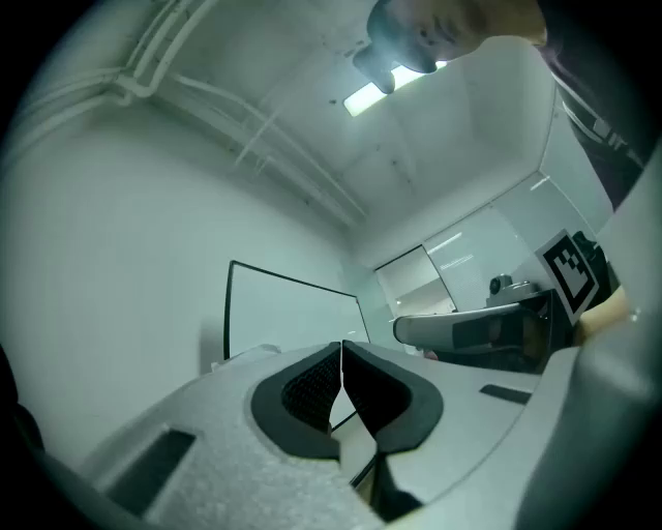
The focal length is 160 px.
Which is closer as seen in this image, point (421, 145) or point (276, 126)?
point (276, 126)

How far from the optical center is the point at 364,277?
234.2 centimetres

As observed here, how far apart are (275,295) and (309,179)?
1.91m

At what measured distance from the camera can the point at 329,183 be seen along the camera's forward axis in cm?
245.1

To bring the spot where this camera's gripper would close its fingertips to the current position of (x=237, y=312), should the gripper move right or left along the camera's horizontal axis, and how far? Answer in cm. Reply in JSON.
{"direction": "left", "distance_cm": 43.3}

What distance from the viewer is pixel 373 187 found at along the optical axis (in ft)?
9.01

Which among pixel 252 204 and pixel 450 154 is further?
pixel 450 154

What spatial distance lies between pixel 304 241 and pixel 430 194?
2.28m

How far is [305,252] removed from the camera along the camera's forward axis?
1947 mm

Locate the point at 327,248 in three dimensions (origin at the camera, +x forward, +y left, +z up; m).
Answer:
(2.472, 0.098, 0.257)

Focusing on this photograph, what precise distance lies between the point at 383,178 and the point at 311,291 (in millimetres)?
2580

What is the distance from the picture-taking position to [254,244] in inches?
52.75

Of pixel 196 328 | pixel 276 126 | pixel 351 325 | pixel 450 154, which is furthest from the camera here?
pixel 450 154

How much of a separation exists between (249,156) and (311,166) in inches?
36.26

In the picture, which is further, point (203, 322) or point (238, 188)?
point (238, 188)

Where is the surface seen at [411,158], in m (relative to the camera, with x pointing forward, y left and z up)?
(2.246, -1.349, 1.849)

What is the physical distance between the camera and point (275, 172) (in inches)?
82.98

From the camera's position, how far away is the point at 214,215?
110.3 cm

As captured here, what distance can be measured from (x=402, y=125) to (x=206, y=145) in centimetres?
269.9

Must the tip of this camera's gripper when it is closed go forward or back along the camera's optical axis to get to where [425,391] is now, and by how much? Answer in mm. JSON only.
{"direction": "back", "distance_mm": 61}

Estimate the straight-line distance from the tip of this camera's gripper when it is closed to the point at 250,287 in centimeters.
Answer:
75.0

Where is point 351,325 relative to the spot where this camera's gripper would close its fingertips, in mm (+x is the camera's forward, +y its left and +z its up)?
(1160, -142, -461)

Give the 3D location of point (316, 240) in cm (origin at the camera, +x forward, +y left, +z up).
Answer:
(232.3, 26.4, 36.8)

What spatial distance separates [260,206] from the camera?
5.458 feet

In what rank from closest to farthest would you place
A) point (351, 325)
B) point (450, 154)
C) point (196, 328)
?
point (196, 328), point (351, 325), point (450, 154)

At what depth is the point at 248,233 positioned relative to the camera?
134.1cm

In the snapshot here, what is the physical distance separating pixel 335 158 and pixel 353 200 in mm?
771
